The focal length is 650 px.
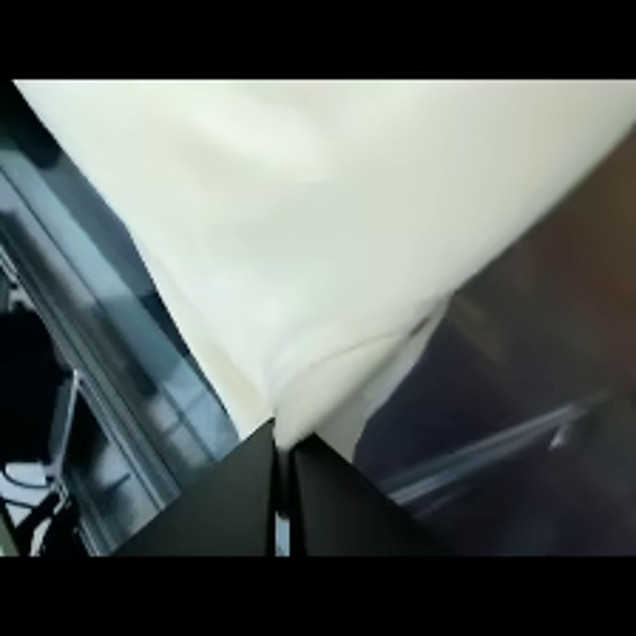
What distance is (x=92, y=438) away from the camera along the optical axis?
58.7cm

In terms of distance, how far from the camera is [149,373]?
0.54 meters

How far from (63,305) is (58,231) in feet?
0.22

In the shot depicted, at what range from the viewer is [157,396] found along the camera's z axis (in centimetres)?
53.2

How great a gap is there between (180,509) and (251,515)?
0.01 m

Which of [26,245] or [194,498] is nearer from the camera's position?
[194,498]

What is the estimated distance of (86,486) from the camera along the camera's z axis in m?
0.62

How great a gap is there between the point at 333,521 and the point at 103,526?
1.663 feet

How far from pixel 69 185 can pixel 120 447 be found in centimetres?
23.8

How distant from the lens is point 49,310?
612 mm

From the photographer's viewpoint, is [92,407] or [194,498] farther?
[92,407]

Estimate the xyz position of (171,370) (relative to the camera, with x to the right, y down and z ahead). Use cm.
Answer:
(-8.2, 1.3, 51.0)

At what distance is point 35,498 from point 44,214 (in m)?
0.28

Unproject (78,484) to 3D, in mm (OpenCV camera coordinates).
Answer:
(-193, 127, 635)

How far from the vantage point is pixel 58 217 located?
59.8 cm

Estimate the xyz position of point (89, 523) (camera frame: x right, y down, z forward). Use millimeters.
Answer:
(-179, 164, 627)

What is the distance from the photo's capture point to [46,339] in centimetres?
59.7

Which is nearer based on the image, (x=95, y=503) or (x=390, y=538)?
(x=390, y=538)

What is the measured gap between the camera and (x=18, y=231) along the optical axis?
0.68 m

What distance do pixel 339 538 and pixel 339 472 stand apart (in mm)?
25

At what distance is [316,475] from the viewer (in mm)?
163
